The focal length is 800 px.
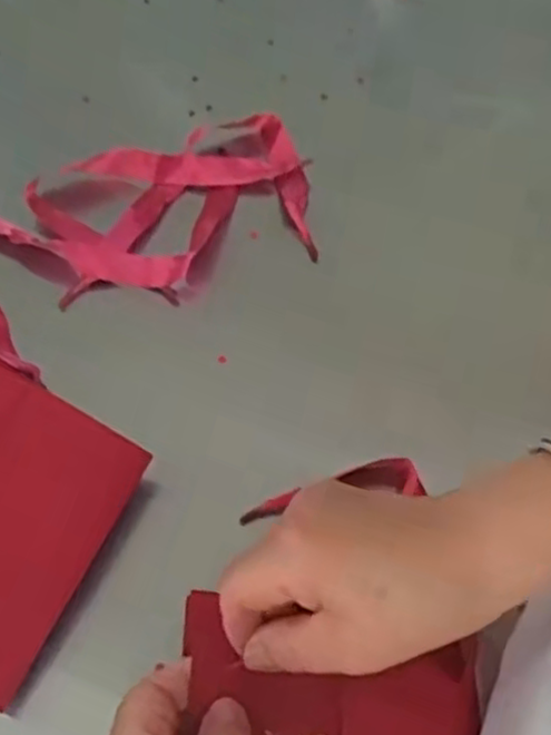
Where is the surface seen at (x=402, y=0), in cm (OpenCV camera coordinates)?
(10.0, -29.1, 64.5)

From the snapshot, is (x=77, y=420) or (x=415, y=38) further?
(x=415, y=38)

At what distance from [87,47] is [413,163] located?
35.7cm

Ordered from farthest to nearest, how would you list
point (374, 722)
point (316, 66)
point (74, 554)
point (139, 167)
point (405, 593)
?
point (316, 66)
point (139, 167)
point (74, 554)
point (374, 722)
point (405, 593)

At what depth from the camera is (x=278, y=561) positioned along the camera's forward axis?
0.307 m

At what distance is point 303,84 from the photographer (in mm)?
598

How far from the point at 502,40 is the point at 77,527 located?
1.461ft

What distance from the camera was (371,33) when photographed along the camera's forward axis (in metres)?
0.631

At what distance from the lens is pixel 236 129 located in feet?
1.849

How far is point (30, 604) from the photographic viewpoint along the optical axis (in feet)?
1.246

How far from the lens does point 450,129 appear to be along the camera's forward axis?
56.2cm

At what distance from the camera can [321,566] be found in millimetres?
303

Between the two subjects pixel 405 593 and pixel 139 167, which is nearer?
pixel 405 593

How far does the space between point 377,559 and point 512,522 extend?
0.053m

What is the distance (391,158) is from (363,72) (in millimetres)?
79

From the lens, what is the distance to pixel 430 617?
300mm

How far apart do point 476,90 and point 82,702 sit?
1.535 feet

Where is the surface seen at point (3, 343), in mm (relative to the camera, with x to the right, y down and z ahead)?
(-163, -14, 474)

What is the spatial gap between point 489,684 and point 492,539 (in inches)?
3.96

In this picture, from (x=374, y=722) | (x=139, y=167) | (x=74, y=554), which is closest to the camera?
(x=374, y=722)

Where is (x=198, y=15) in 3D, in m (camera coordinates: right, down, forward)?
(-0.063, -0.286, 0.653)

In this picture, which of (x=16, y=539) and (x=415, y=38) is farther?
(x=415, y=38)

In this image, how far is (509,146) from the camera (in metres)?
0.561
